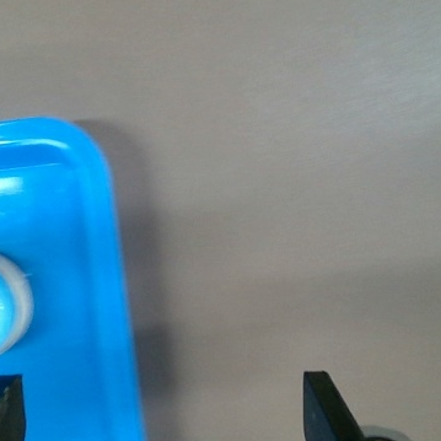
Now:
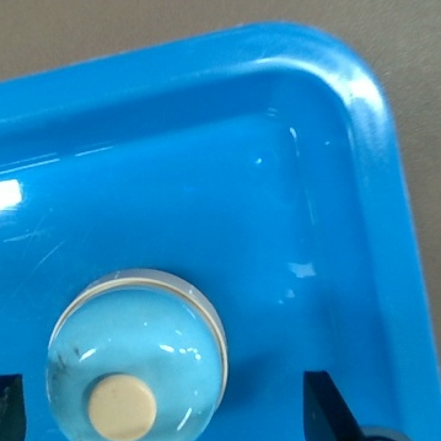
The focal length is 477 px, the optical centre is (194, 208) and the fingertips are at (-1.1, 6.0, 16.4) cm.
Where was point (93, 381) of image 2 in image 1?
out of view
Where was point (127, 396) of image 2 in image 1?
out of view
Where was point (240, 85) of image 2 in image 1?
[28, 150]
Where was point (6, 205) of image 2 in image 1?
out of view
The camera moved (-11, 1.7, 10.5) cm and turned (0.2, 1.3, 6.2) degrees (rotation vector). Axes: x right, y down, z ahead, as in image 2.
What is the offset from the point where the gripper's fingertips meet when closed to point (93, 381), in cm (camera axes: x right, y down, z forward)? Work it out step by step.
Match in image 1: out of view, so can't triangulate
Depth by eye ~ 14.7 cm
Right of the camera = (x - centre x) * depth / focal length = (93 - 194) * 14.7 / 477 = -3.1 cm
Down from the camera = (y - centre y) * depth / focal length = (381 - 208) * 14.7 / 477 = 5.3 cm
From the fingertips = (right, down, depth) - fingertips = (-3.1, 5.3, 14.7) - (-1.1, 6.0, 16.4) = (-2.0, -0.7, -1.7) cm
Would the fingertips close on that exact spot? maybe
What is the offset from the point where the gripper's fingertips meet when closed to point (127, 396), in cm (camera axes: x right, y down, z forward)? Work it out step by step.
Match in image 1: out of view, so can't triangulate
Depth by eye ~ 14.4 cm
Right of the camera = (x - centre x) * depth / focal length = (127 - 194) * 14.4 / 477 = -2.0 cm
Down from the camera = (y - centre y) * depth / focal length = (396 - 208) * 14.4 / 477 = 5.7 cm
From the fingertips = (right, down, depth) - fingertips = (-2.0, 5.7, 14.4) - (-1.1, 6.0, 16.4) = (-0.9, -0.3, -2.0) cm
Would the fingertips close on that exact spot? yes
